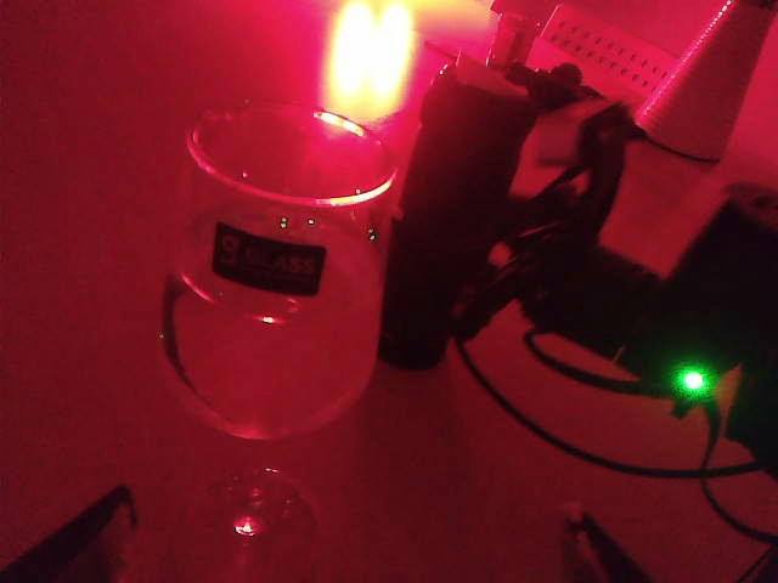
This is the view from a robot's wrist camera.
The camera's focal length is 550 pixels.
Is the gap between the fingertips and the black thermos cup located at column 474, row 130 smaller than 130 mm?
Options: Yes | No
No
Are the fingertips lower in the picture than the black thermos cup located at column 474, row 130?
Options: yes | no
yes
